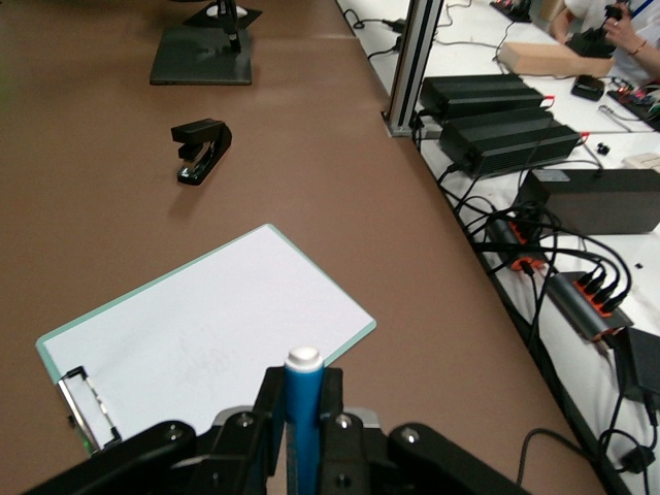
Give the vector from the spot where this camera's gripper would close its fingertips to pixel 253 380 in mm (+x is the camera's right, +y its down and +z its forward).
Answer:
(-72, 77, 253)

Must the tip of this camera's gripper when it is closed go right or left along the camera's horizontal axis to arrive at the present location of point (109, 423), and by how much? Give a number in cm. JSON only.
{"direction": "left", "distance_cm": 19.8}

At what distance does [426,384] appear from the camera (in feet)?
1.429

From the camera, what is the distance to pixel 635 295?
567 millimetres

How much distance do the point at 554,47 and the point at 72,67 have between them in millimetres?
1238

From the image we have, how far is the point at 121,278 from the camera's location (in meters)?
0.490

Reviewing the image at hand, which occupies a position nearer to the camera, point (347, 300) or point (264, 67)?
point (347, 300)

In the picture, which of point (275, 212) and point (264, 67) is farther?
point (264, 67)

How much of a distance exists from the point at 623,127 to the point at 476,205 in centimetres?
56.6

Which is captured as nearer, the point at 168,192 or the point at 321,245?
the point at 321,245

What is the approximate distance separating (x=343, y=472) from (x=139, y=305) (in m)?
0.440

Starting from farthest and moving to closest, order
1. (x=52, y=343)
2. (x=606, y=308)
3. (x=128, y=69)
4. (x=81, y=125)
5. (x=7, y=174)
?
(x=128, y=69) → (x=81, y=125) → (x=7, y=174) → (x=606, y=308) → (x=52, y=343)

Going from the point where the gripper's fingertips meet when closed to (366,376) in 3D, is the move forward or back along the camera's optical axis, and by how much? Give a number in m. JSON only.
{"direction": "forward", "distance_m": 0.270}

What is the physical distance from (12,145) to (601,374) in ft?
3.027

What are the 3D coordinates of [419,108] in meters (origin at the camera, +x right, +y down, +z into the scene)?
(0.191, -0.309, 0.874)

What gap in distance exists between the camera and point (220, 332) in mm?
451

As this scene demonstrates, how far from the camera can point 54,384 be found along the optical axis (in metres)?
0.394

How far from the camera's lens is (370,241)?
0.579 metres

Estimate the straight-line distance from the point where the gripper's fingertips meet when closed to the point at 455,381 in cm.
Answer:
32.6

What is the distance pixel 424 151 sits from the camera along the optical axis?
77.5 cm

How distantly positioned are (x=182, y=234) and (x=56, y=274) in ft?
0.509

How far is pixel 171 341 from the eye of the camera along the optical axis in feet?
1.434

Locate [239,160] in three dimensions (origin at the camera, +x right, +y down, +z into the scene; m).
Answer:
(-0.159, -0.152, 0.682)

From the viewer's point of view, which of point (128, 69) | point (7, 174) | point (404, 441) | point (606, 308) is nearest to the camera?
point (404, 441)

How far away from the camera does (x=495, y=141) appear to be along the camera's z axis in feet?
2.332

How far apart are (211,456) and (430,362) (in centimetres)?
39.3

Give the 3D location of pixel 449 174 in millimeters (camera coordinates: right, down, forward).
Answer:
(211, -135, 723)
